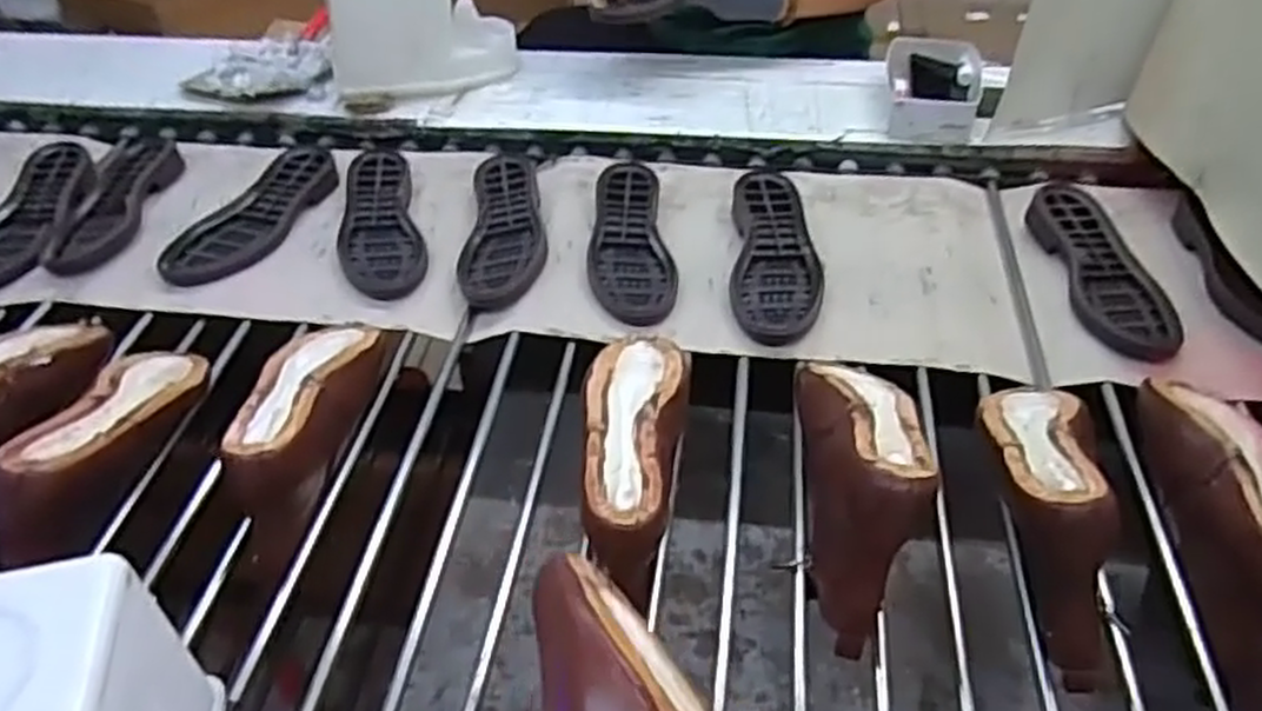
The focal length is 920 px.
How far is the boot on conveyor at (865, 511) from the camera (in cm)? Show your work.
Endpoints: (828, 362), (856, 660)
Actual size ≈ 23.2 cm
Apparent size = √((856 - 828)² + (660 - 362)²) = 299 px
Depth = focal length × actual size / apparent size = 920 × 23.2 / 299 = 71.4 cm
